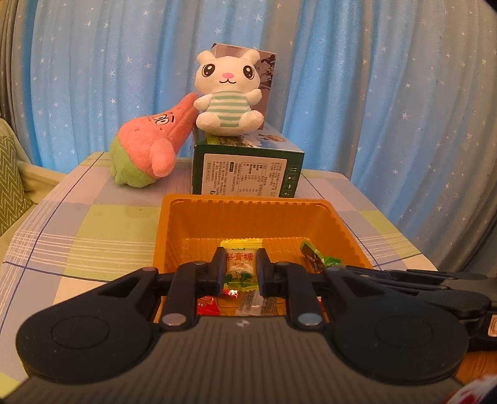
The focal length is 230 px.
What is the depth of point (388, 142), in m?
0.710
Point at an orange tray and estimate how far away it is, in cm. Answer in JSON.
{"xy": [194, 223], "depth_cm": 34.5}
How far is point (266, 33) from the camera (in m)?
0.535
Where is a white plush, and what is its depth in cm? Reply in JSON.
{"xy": [228, 80], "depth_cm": 37.3}
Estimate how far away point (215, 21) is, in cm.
55.8
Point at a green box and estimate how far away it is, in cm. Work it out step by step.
Pixel: (257, 163)
Opposite edges: (191, 158), (303, 161)
Span in the image = sqrt((303 - 191)^2 + (161 - 158)^2) = 112 px
Physical span: about 20.7 cm
Depth = focal length * physical span / span in the image = 230 * 20.7 / 112 = 42.5 cm
